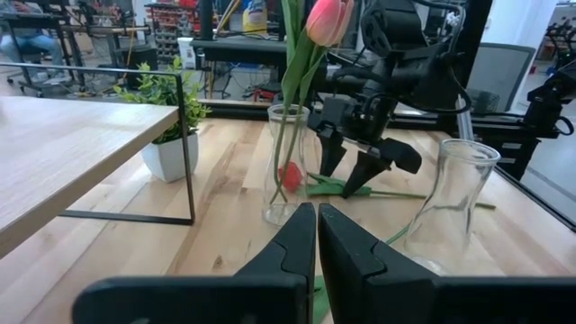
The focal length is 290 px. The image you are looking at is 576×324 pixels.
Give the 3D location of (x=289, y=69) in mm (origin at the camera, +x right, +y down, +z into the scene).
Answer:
(-1, -92, 280)

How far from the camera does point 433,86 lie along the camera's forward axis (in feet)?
1.144

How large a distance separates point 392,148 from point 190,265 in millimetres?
289

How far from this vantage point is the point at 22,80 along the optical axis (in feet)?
10.782

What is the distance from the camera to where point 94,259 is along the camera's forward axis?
0.981 ft

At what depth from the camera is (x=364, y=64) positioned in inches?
17.34

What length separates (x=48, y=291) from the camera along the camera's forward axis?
26.4 centimetres

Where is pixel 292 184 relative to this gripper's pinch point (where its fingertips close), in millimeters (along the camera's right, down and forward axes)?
(-7, 4, 229)

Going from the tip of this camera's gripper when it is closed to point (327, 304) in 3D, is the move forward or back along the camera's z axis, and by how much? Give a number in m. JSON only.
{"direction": "forward", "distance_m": 0.154}

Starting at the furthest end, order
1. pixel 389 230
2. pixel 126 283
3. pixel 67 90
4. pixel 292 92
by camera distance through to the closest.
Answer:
pixel 67 90 > pixel 389 230 > pixel 292 92 > pixel 126 283

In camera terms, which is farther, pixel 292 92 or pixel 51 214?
pixel 292 92

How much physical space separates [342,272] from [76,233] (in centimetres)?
36.9

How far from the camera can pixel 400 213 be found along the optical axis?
1.327 feet

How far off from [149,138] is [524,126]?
864mm

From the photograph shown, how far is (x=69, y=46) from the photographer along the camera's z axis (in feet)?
11.349

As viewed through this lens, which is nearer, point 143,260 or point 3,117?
point 3,117

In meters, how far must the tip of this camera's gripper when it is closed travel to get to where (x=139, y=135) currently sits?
0.177

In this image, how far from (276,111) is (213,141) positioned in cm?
30.3

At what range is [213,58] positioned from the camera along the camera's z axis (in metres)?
1.070

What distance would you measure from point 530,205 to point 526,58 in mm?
2385

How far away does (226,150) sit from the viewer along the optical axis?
1.834ft

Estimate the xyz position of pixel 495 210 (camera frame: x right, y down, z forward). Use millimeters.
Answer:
(301, 66, 424)

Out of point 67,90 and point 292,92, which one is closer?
point 292,92

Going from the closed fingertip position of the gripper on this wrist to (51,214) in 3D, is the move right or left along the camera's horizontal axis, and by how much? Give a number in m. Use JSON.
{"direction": "left", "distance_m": 0.131}

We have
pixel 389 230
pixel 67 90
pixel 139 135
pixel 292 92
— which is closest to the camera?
pixel 139 135

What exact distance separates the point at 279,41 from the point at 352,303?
47.31 inches

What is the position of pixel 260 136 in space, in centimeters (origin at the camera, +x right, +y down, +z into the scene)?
(-6.5, -6.2, 63.5)
